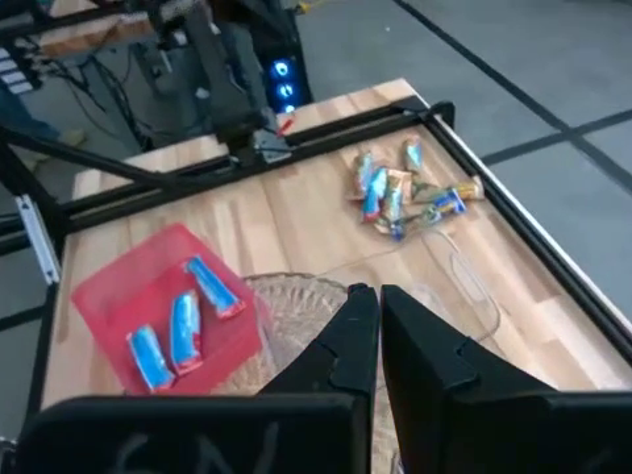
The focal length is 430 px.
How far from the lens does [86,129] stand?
7.143 ft

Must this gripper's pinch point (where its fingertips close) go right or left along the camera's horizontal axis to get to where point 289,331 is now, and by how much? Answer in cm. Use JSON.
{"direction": "left", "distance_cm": 5.4}

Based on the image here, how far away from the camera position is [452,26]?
300.5 cm

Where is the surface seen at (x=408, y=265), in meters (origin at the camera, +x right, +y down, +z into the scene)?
(0.142, 0.043, 0.645)

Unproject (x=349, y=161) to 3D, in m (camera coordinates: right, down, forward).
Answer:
(0.066, -0.146, 0.829)

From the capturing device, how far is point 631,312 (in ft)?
4.532

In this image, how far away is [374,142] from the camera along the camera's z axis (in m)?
0.855

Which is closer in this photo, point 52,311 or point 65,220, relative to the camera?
point 52,311

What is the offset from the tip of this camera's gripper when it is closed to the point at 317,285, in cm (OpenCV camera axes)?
(-1.4, 5.4, 53.5)

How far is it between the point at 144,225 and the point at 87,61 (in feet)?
3.636

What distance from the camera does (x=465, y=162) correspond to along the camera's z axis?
29.75 inches

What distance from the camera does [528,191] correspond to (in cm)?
183.0

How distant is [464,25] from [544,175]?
5.475ft

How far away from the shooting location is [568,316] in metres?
0.544

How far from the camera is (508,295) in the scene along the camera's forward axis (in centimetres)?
58.1

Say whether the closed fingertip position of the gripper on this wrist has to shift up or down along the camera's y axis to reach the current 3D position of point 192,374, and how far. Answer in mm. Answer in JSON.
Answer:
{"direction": "down", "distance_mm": 146}

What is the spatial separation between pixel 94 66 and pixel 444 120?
141.4cm

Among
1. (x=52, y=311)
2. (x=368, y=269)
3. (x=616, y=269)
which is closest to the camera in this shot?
(x=368, y=269)

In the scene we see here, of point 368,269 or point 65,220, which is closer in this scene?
point 368,269

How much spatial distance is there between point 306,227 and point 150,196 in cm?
31.6

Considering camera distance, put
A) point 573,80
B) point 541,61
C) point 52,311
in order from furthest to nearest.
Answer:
1. point 541,61
2. point 573,80
3. point 52,311

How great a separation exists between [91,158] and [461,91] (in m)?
2.213

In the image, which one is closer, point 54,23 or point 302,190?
point 302,190

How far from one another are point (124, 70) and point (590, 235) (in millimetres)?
2258

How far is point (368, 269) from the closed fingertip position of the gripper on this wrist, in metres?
0.550

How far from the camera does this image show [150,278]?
27.54 inches

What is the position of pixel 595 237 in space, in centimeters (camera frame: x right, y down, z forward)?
(110.0, 0.3, 160.7)
